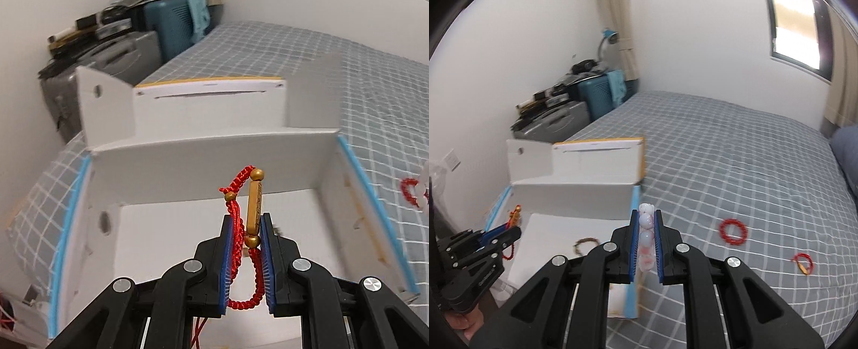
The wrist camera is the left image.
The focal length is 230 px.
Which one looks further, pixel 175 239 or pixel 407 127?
pixel 407 127

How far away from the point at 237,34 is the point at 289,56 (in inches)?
12.08

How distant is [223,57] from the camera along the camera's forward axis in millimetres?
803

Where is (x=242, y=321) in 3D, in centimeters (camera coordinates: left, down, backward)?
(-2.7, 17.6, -23.3)

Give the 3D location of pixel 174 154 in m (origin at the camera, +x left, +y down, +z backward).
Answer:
(0.050, -0.025, -0.283)

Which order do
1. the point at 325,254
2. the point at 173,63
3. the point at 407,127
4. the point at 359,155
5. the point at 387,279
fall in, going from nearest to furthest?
the point at 387,279 → the point at 325,254 → the point at 359,155 → the point at 407,127 → the point at 173,63

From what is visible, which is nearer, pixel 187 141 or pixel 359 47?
pixel 187 141

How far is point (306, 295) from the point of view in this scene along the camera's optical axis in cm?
6.3

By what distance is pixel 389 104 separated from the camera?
561 mm

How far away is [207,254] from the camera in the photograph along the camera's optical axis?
0.289 ft

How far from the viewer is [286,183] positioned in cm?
33.7

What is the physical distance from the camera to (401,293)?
14.0cm

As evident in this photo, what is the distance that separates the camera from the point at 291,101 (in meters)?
0.457

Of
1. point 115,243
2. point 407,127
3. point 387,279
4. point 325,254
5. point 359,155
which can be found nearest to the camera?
point 387,279

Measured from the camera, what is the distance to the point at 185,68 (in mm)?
760

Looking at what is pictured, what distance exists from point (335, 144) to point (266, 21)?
1059mm

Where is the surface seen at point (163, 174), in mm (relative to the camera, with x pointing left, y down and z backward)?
(69, 0, -308)

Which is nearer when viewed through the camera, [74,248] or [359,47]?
[74,248]

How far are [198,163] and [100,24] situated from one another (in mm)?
786

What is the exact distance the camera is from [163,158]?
11.27 inches

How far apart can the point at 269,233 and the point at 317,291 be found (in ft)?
0.127

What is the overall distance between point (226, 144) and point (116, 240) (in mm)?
214

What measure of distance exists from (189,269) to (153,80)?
74.7 cm
